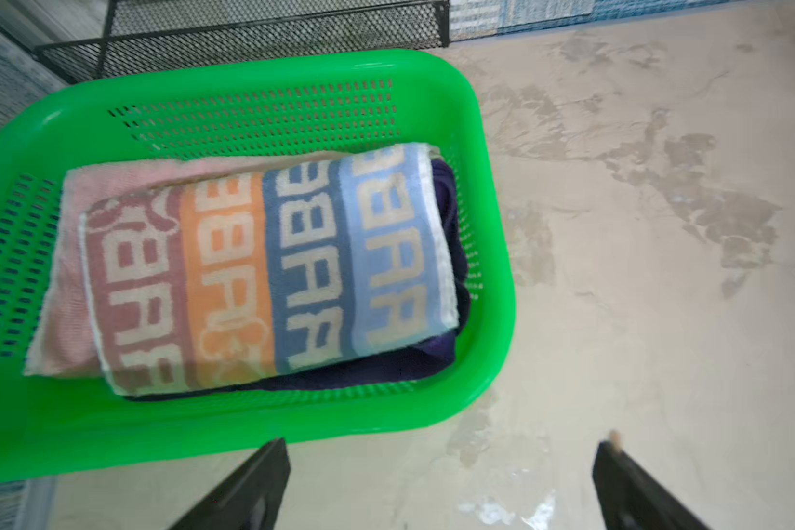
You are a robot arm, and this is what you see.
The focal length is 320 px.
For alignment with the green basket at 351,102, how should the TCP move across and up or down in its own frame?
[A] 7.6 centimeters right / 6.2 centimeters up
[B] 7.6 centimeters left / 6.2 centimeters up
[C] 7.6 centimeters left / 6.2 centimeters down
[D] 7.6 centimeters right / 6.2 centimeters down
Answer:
B
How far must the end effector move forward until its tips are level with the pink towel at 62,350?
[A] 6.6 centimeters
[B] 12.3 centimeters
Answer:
B
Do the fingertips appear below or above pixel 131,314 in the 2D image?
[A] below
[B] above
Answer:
A
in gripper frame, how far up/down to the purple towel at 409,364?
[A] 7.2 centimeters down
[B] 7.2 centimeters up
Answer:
A
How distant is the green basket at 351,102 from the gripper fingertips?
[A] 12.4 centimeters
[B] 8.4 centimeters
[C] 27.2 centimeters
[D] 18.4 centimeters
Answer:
C
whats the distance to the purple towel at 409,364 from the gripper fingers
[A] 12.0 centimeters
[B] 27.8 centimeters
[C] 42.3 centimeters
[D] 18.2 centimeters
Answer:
A
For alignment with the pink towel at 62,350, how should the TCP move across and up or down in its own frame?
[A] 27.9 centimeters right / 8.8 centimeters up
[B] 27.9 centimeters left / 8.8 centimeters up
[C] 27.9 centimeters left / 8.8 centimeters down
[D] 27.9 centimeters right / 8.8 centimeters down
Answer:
C
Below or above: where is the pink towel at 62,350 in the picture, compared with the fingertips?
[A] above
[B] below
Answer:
A
